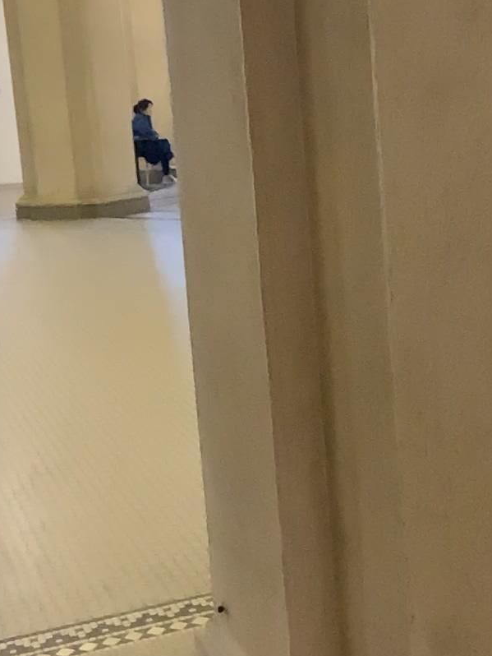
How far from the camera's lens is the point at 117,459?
507cm

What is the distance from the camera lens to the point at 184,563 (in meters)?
4.10

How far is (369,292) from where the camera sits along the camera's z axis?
2.14 meters

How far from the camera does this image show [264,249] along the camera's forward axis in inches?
91.4

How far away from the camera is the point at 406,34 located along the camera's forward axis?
1.63 metres

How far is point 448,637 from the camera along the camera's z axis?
178cm

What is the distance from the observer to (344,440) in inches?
90.7

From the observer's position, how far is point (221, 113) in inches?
96.5

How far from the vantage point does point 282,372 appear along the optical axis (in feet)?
7.75
